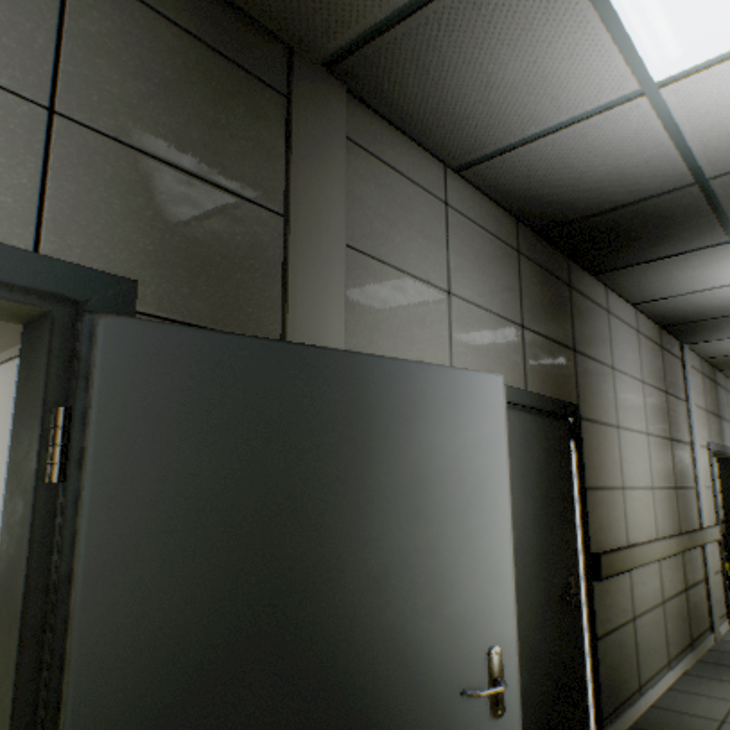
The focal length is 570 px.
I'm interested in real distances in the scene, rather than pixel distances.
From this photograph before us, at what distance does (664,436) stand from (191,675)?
17.8ft

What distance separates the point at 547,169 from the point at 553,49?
881mm

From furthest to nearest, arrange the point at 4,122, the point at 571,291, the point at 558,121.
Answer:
the point at 571,291 → the point at 558,121 → the point at 4,122

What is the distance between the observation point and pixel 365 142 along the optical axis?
256 cm

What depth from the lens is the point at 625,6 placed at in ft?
6.71

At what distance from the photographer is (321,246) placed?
2.21 m

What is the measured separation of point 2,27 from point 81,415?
99 centimetres

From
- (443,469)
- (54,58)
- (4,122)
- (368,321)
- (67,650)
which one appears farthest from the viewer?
(368,321)

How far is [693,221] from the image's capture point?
144 inches

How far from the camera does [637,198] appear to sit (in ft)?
11.0

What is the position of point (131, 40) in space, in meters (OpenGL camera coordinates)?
(-0.69, 0.96, -1.76)

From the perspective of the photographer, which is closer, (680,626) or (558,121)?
(558,121)

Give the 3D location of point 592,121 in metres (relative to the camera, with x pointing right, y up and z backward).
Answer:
(1.06, 1.13, -2.67)

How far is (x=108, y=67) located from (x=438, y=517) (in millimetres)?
1695

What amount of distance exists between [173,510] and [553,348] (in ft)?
9.78

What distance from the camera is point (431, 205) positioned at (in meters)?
2.91

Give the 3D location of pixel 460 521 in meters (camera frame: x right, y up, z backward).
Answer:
(0.33, -0.54, -1.96)

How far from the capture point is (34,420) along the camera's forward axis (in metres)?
1.43

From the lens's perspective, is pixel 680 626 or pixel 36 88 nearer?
pixel 36 88

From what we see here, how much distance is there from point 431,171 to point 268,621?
7.48 ft

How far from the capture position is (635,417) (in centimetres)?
498

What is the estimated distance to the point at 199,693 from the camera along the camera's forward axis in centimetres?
140

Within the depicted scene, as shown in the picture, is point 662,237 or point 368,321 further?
point 662,237
